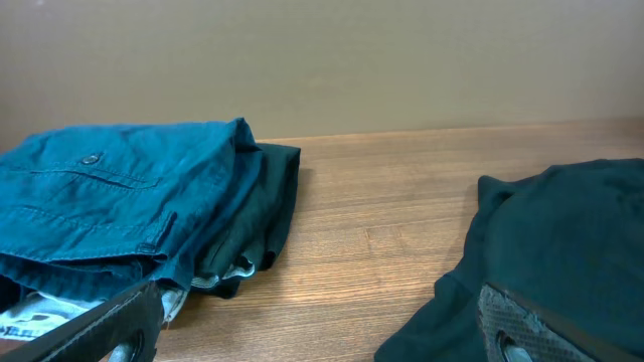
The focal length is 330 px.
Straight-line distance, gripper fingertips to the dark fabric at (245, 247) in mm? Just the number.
206

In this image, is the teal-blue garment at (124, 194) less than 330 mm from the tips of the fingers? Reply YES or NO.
YES

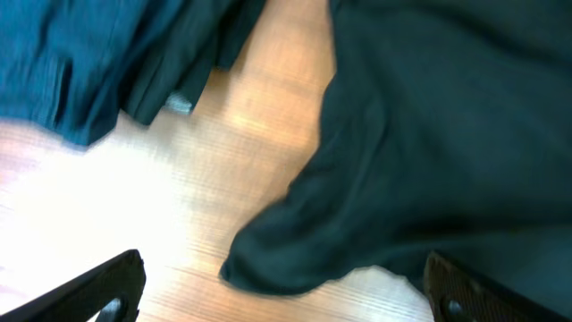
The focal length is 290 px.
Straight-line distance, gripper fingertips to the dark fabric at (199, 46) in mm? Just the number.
166

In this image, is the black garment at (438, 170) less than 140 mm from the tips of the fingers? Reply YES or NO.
NO

